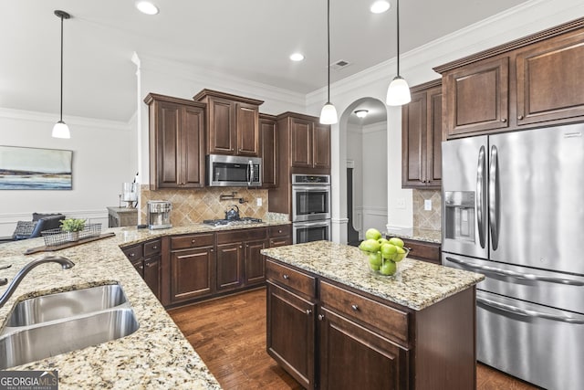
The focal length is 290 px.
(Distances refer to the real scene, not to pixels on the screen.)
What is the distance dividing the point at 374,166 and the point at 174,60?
5.07 metres

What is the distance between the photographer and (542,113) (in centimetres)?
206

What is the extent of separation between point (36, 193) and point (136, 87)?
11.4 ft

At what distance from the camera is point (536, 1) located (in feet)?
8.61

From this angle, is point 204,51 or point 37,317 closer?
point 37,317

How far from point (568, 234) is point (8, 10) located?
15.9 feet

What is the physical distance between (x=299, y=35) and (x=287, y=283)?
2642 millimetres

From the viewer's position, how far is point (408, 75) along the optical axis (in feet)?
12.1

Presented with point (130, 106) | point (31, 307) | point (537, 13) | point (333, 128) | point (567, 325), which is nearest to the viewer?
point (31, 307)

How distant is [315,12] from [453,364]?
2953 mm

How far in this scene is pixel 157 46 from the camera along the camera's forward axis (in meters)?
3.45

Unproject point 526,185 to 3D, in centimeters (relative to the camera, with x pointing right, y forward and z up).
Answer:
(164, 205, 6)

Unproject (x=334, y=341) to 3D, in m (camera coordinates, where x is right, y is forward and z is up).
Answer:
(0.24, 1.64, -0.81)

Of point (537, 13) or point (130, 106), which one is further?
point (130, 106)

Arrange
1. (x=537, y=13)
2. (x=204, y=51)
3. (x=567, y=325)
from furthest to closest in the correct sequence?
(x=204, y=51)
(x=537, y=13)
(x=567, y=325)

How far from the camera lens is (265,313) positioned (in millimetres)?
3252

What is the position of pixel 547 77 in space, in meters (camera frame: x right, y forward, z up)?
(1.77, 2.04, 0.82)

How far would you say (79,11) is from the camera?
8.98ft

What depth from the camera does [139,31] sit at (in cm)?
312

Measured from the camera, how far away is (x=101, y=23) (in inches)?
117

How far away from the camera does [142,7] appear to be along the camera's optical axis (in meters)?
2.69

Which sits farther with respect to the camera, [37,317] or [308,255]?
[308,255]

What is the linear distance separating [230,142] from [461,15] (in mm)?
2907
